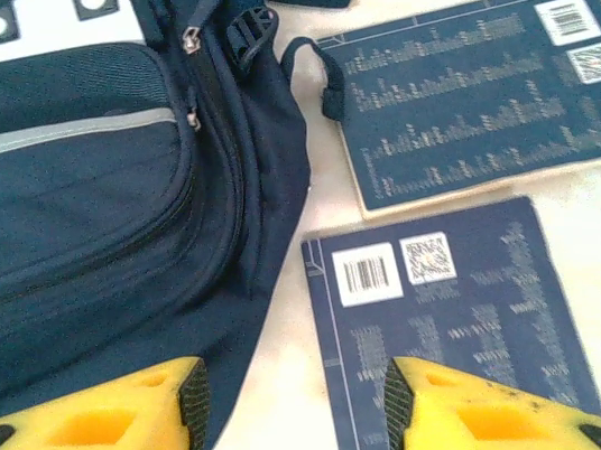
In a list sorted by decreasing x-coordinate, would an object exactly at the image centre come before or after the book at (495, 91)?
Answer:
after
Is the strip of image to the left of the book wider than the strip to its right?
Answer:
yes
